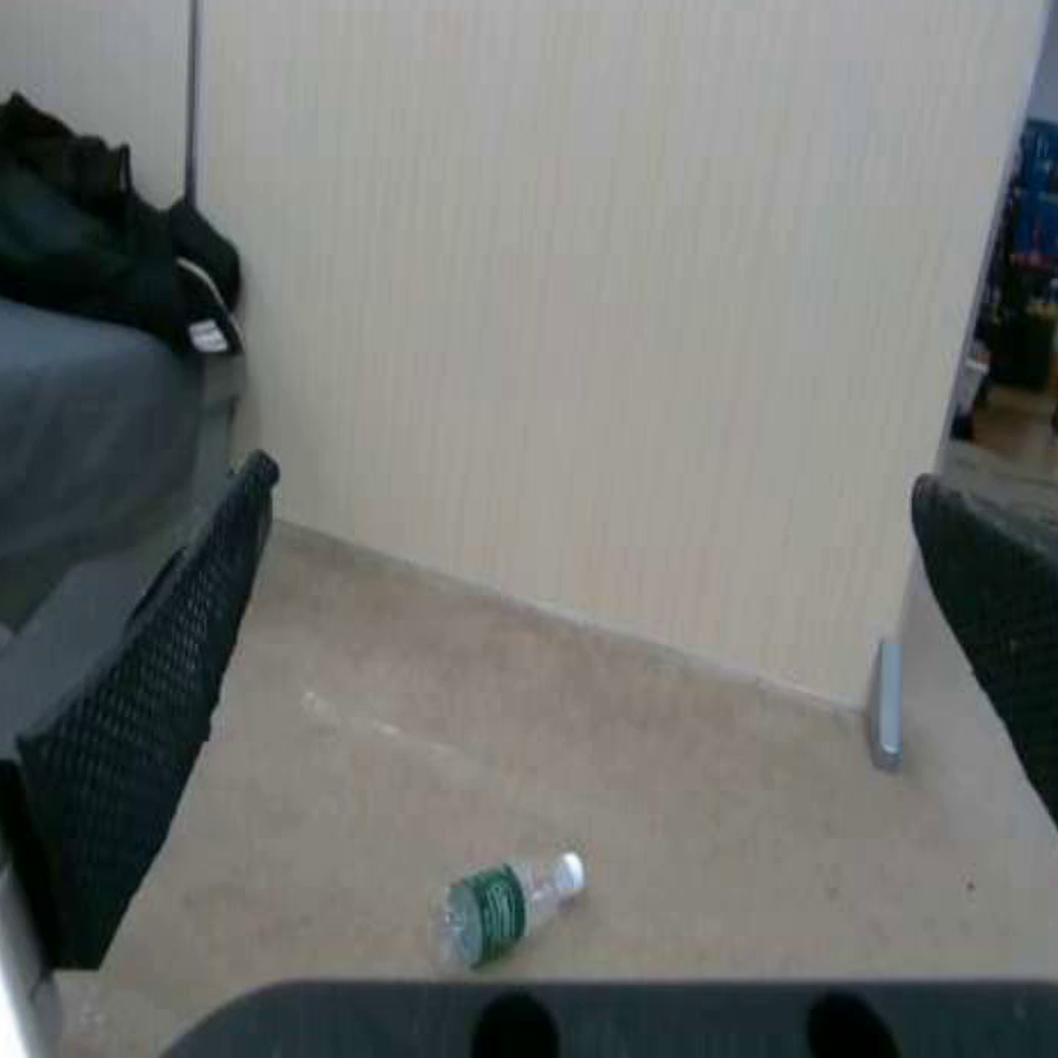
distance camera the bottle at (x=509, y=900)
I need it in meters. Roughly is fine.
0.69 m.

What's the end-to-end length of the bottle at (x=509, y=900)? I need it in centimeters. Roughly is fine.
16 cm.

